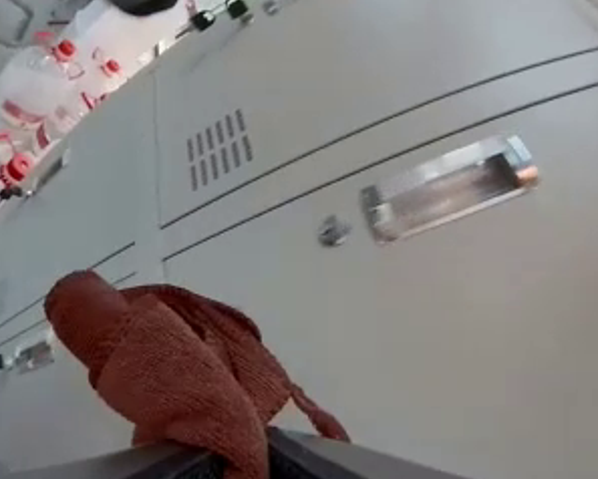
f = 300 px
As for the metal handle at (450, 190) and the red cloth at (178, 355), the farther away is the metal handle.
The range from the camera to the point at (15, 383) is 26.8 centimeters.
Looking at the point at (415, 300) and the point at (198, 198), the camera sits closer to the point at (415, 300).
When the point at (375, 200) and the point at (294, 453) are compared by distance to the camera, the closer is the point at (294, 453).
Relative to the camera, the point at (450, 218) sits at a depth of 17.8 centimeters.
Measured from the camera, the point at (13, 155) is 54.3 centimeters away.
